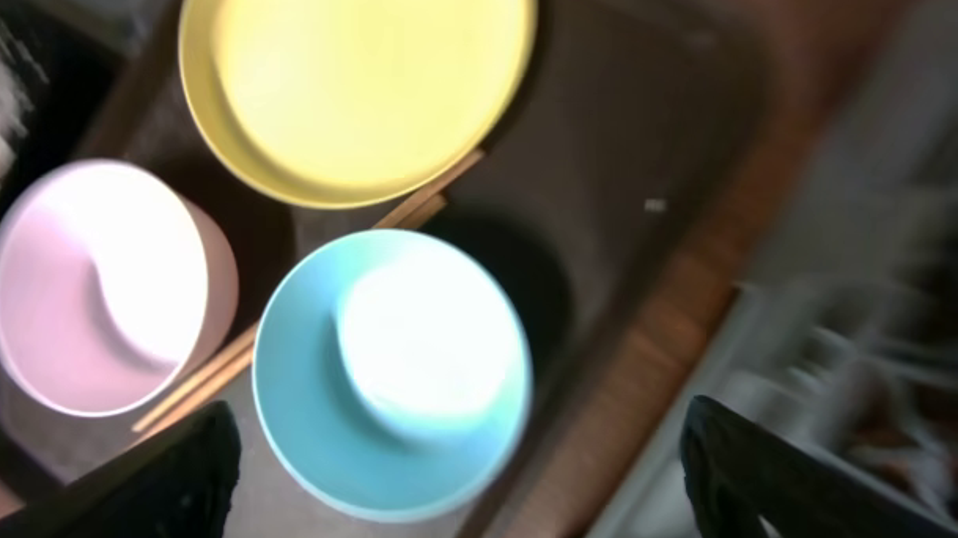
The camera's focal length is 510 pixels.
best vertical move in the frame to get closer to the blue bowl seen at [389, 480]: down
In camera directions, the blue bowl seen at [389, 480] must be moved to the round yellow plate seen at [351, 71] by 26 millimetres left, 204 millimetres up and 45 millimetres forward.
